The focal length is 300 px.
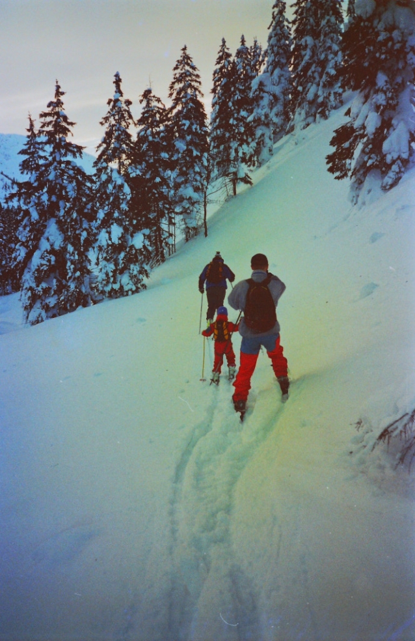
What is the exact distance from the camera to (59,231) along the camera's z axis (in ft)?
52.3

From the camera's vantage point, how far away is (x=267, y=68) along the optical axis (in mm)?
34562

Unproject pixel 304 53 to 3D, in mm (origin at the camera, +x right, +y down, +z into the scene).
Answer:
(8788, -24130, 27406)

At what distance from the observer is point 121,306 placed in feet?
45.7

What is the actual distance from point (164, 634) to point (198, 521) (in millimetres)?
970

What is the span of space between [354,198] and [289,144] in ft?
75.1

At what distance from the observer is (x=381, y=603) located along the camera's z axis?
215 cm

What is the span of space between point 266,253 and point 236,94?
18237 mm

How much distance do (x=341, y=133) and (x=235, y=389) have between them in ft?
37.3

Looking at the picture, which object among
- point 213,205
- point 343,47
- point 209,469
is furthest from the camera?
point 213,205

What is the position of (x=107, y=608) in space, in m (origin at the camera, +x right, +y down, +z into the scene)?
(-0.89, 2.54, 2.69)

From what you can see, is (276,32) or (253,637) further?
(276,32)

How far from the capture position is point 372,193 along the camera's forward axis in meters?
11.0

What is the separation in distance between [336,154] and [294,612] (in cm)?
1371

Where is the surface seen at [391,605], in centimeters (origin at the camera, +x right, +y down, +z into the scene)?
(129, 199, 212)

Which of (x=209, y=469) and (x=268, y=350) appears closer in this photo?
(x=209, y=469)

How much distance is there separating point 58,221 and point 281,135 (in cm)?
3465

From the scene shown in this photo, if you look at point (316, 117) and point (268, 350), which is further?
point (316, 117)

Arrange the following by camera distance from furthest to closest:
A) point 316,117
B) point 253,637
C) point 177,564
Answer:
point 316,117 → point 177,564 → point 253,637

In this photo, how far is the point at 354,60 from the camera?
33.3ft

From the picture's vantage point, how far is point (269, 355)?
498 centimetres

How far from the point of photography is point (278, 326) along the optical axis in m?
4.86

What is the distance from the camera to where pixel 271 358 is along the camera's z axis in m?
5.00
